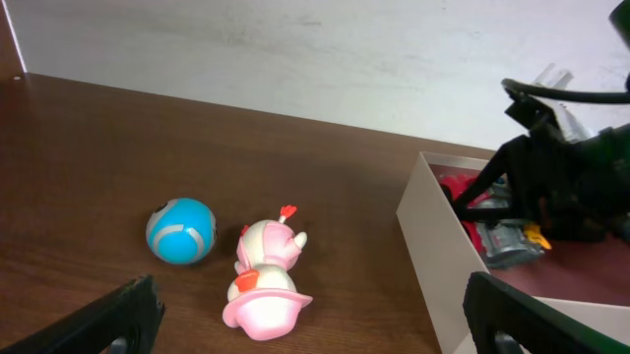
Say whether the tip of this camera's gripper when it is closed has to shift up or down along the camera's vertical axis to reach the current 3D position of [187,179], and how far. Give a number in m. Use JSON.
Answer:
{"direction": "up", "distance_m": 0.032}

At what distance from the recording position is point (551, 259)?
31.4cm

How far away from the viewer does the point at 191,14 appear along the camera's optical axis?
53.7 centimetres

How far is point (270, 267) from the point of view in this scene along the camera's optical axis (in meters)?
0.249

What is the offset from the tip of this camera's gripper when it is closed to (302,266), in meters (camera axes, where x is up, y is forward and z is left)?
(-0.055, 0.223, 0.013)

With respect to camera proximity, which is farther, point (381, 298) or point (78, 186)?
point (78, 186)

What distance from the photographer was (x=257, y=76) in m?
0.588

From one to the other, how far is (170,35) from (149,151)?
0.796 ft

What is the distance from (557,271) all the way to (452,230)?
126 millimetres

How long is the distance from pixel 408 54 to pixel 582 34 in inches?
11.24

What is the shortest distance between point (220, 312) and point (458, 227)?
21.1cm

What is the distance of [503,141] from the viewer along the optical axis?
63.4 cm

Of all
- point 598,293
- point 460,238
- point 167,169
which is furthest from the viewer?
point 167,169

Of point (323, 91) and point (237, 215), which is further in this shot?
point (323, 91)

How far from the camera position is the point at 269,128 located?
56.2cm

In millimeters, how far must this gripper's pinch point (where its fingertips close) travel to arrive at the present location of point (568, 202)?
204

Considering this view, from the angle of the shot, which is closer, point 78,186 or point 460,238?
point 460,238

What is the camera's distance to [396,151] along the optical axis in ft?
1.844

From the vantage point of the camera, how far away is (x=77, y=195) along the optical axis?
35.1 centimetres

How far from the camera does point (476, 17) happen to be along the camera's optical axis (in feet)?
1.709

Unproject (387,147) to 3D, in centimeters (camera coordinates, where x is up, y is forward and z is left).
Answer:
(5.6, 57.6, -12.8)

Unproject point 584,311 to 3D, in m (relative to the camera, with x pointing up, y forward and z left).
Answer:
(-0.085, 0.202, -0.171)

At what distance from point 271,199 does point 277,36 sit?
1.015 ft

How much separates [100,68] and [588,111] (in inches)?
36.07

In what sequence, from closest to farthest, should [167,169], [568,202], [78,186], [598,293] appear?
[568,202], [598,293], [78,186], [167,169]

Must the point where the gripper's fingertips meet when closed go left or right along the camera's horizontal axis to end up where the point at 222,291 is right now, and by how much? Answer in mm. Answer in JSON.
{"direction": "left", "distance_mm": 81}

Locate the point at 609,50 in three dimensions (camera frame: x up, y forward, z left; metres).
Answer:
(0.217, 0.538, -0.499)
